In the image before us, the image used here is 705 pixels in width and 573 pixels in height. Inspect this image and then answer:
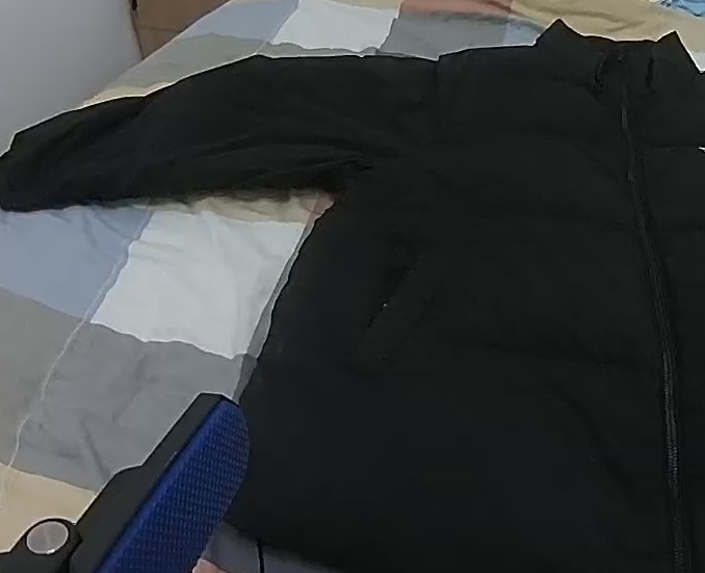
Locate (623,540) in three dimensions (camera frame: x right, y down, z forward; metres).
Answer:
(0.150, 0.155, 0.333)

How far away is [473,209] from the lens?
55.7cm

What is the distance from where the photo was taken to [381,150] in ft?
2.079

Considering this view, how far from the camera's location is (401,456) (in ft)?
1.232

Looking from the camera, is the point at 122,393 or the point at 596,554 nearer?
the point at 596,554

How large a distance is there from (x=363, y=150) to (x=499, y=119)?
154 mm

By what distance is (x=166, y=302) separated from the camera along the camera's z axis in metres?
0.558

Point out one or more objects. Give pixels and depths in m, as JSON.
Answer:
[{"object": "black jacket", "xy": [604, 308], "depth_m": 0.442}, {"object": "bed", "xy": [1, 368], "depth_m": 0.509}]

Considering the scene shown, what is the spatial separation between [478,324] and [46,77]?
1.183 meters

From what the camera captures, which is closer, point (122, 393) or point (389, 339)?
point (389, 339)

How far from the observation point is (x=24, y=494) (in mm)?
426

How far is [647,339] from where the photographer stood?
16.33 inches

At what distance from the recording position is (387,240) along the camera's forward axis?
53.0cm

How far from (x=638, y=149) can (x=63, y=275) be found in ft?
1.973

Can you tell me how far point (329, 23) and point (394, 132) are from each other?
0.399 m

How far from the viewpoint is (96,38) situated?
1312 millimetres

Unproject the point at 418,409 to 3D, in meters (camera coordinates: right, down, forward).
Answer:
(0.039, 0.077, 0.395)

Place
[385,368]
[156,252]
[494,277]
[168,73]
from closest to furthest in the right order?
[385,368], [494,277], [156,252], [168,73]
